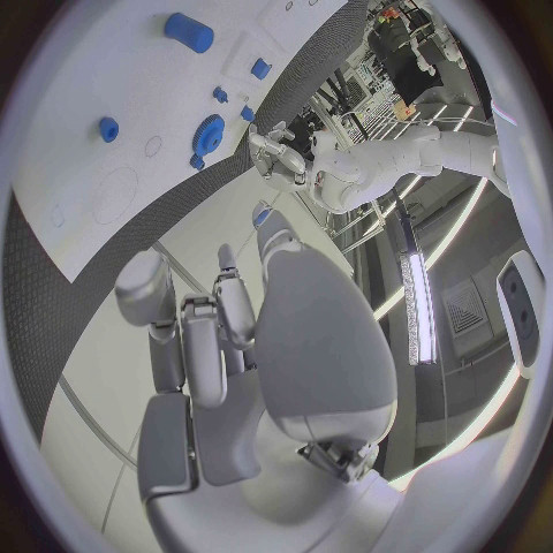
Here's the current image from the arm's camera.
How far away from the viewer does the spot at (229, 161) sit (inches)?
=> 15.8 inches.
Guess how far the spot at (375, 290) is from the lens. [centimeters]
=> 243.6 centimeters.
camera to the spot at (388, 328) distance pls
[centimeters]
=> 212.2 centimeters.
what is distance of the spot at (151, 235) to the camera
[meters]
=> 0.279 meters.
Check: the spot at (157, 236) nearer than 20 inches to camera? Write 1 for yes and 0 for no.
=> 1
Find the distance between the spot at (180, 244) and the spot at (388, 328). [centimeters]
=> 295.7 centimeters.
